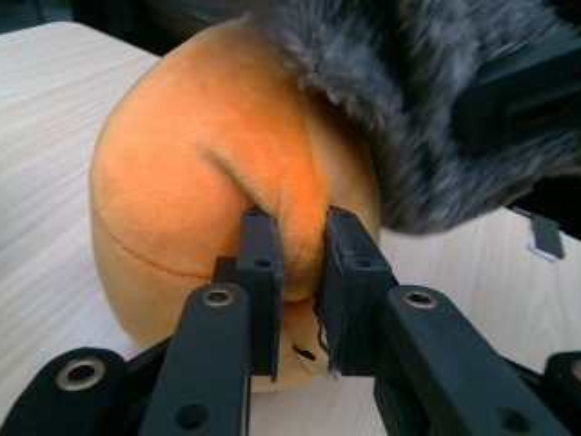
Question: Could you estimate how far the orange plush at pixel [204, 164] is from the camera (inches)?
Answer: 3.6in, roughly.

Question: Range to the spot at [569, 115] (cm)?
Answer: Roughly 10.8cm from the viewpoint.

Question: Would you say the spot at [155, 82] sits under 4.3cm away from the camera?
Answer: Nope

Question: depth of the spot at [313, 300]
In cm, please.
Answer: Around 9.7cm.

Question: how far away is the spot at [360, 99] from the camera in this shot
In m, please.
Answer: 0.102m or so.

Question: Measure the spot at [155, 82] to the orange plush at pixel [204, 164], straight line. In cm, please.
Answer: Roughly 2.6cm.

